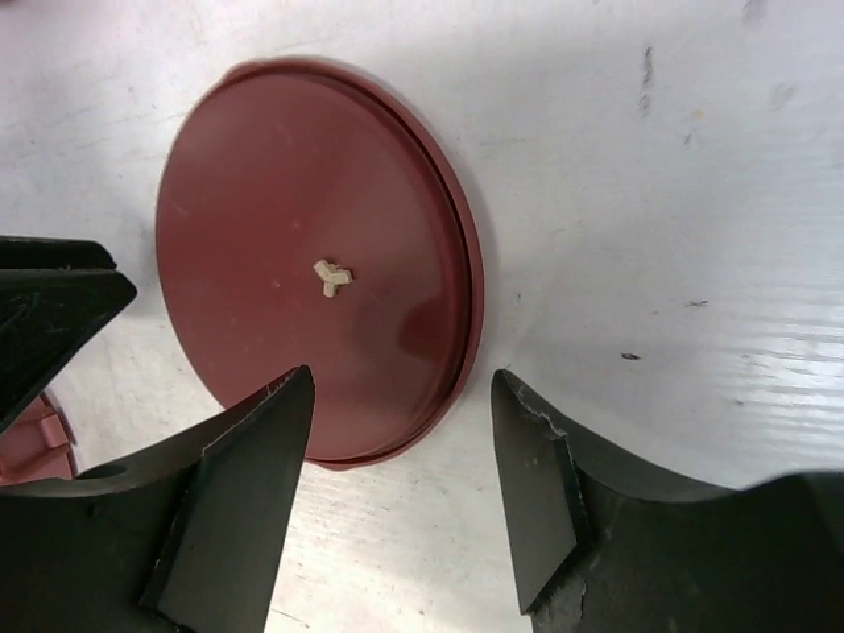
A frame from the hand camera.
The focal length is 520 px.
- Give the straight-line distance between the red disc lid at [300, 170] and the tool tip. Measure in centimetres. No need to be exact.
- 7 centimeters
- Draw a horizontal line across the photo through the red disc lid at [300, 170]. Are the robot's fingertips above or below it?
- below
